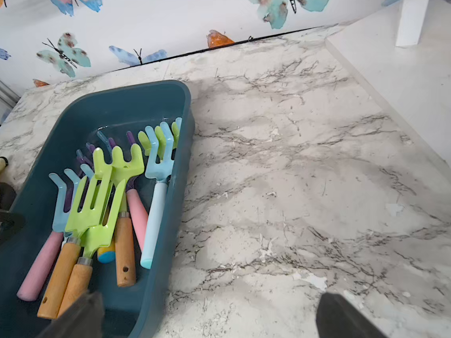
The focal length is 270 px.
| end effector lateral offset to the dark teal storage box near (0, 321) | left 9.6 inches |
| depth of the dark teal storage box | 12.6 inches |
| the dark teal storage box vertical displacement from gripper boresight, wrist camera | down 8.5 inches |
